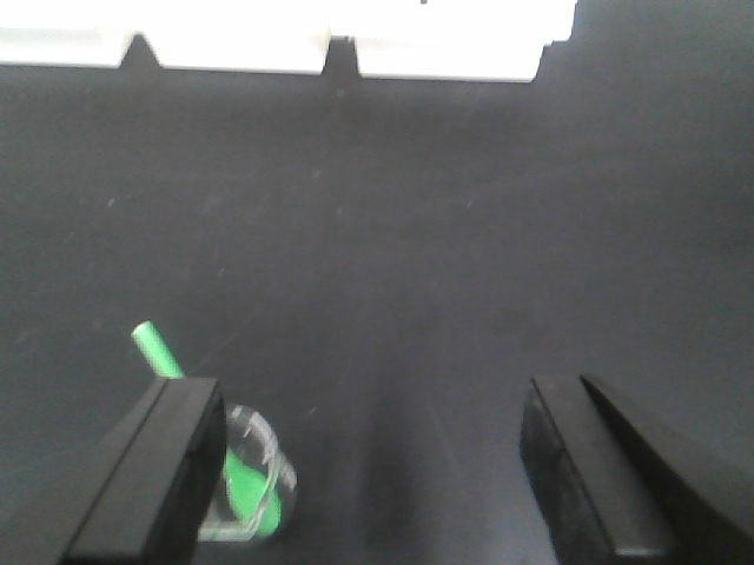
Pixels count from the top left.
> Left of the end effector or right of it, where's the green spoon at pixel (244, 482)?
Left.
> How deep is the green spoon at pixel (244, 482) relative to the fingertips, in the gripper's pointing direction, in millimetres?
101 millimetres.
